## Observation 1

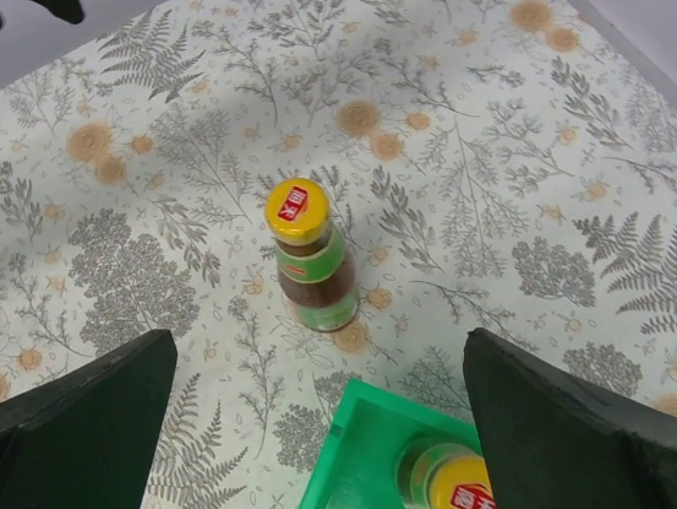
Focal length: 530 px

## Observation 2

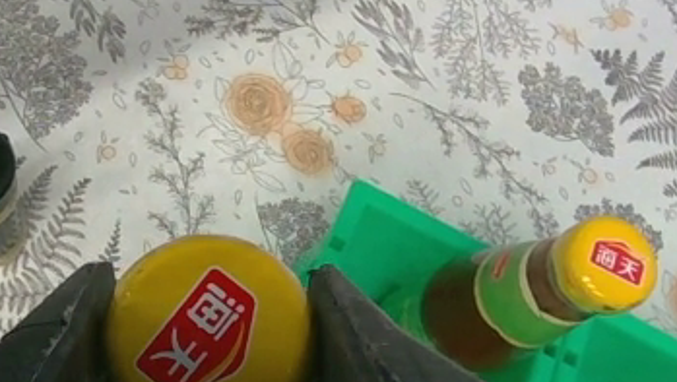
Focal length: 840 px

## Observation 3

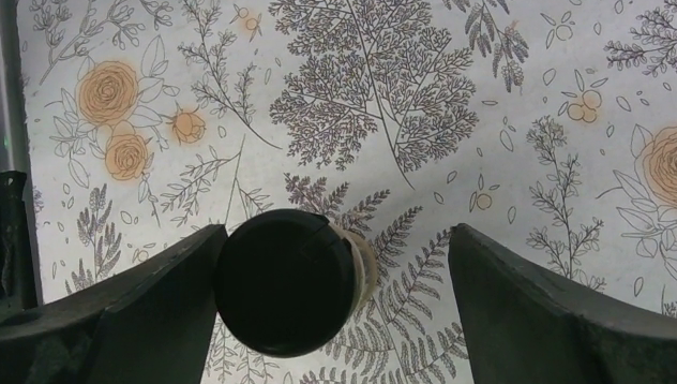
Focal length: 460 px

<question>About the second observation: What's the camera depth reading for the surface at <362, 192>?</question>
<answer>16.0 inches, roughly.</answer>
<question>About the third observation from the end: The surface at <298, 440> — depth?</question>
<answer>It's about 16.0 inches away.</answer>
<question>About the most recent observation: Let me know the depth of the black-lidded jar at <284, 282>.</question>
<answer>Roughly 5.0 inches from the viewpoint.</answer>
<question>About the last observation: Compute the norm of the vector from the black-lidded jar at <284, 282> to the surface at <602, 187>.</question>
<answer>Somewhere around 6.6 inches.</answer>
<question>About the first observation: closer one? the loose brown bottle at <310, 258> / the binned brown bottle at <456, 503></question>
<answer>The nearer one is the binned brown bottle.</answer>
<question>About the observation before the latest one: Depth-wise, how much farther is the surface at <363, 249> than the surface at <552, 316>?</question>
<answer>Roughly 4.3 inches.</answer>
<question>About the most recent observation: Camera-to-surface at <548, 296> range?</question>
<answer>3.4 inches from the camera.</answer>
